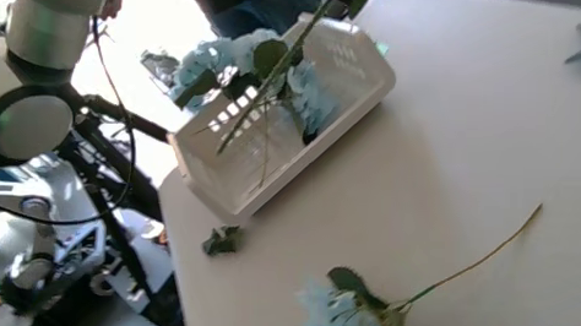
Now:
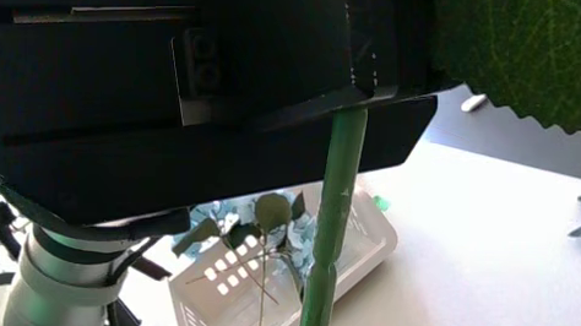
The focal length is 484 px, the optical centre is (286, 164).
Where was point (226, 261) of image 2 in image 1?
[228, 113]
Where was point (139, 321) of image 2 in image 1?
[148, 178]
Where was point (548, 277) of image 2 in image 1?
[540, 102]
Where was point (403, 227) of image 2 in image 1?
[402, 69]
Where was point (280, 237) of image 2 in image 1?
[279, 85]
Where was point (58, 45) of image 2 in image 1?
out of view
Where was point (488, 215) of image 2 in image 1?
[486, 50]
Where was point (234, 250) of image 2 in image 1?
[235, 102]
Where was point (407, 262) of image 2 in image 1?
[405, 101]
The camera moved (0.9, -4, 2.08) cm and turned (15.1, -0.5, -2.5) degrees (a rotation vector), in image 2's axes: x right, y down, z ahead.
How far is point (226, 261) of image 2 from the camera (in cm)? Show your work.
In image 1: (228, 113)
Lens distortion: small
Without the rotation = (228, 113) rotated by (-15.1, 0.5, 2.5) degrees = (231, 239)
Parallax in y = 239 - 261 = -22 px
Pixels from centre = 239 - 164 = 75 px
Depth = (focal length * move down - pixels from centre * move ahead) / parallax = (484 * (-4) - 75 * 2.08) / (-22) = (-1936 - 156) / (-22) = -2092 / (-22) = 95.1 cm
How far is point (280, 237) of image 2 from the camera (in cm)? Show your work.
In image 1: (279, 85)
Lens distortion: small
Without the rotation = (279, 85) rotated by (-15.1, 0.5, 2.5) degrees = (284, 213)
Parallax in y = 213 - 237 = -24 px
Pixels from centre = 213 - 164 = 49 px
Depth = (focal length * move down - pixels from centre * move ahead) / parallax = (484 * (-4) - 49 * 2.08) / (-24) = (-1936 - 101.92) / (-24) = -2037.92 / (-24) = 84.9 cm
